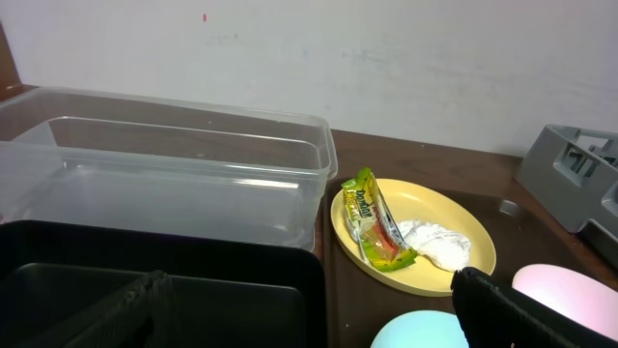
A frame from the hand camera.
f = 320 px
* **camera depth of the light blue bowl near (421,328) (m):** 0.229
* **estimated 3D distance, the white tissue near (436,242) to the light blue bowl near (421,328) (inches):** 4.7
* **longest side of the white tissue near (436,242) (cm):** 7.5
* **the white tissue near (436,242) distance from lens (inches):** 13.0
